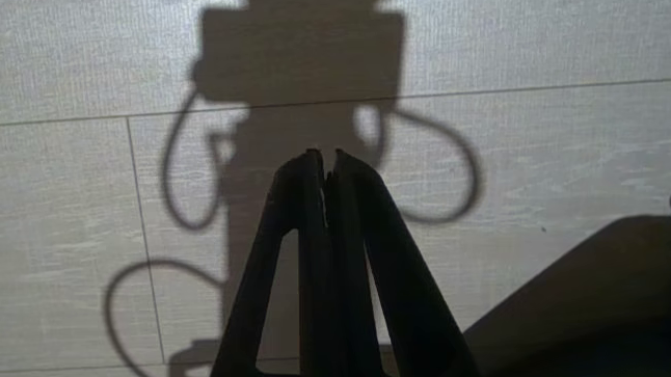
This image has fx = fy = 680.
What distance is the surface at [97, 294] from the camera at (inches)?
19.2 inches from the camera.
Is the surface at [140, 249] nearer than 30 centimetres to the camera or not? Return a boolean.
false
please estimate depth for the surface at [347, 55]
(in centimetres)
Somewhere near 44.4 centimetres.
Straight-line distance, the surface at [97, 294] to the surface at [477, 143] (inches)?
It's about 11.6 inches.
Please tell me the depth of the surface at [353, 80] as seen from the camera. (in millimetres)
The depth is 450 millimetres.
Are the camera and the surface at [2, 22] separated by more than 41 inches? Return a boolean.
false
